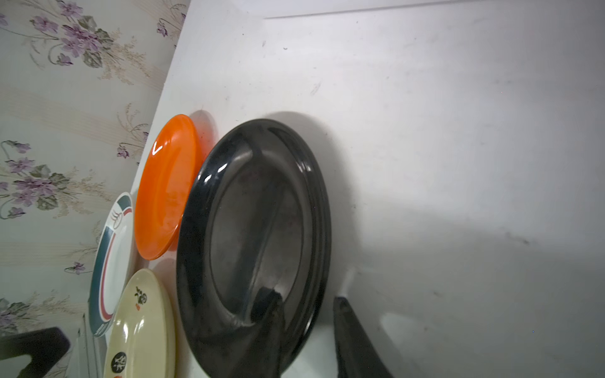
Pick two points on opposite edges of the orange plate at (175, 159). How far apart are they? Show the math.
True span ≈ 14.8 cm
Opposite edges: (141, 256), (189, 118)
Span in the image = √((189 - 141)² + (256 - 118)²) = 146 px
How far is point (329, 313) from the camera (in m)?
0.106
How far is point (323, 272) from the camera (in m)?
0.102
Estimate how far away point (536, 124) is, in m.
0.071
